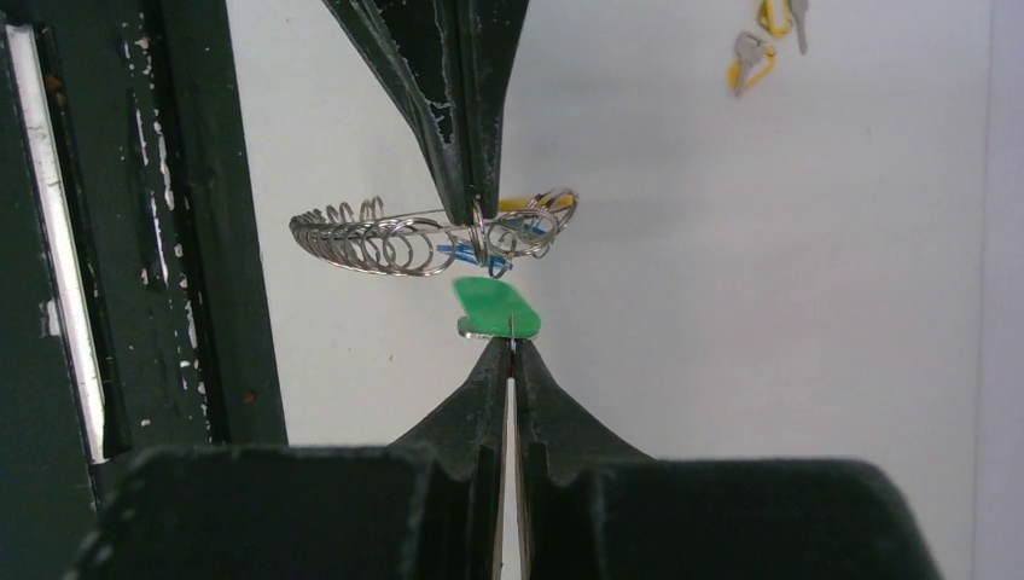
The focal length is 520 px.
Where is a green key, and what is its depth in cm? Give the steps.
Pixel: (502, 317)
Edge pixels: (463, 308), (530, 308)
Span in pixels = 530 - 463 = 67 px
Actual span ≈ 1.9 cm
Distance from the camera = focal length × actual span / span in pixels = 520 × 1.9 / 67 = 14.7 cm
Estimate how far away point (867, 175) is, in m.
0.482
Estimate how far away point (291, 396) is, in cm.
32.1
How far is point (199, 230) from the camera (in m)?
0.300
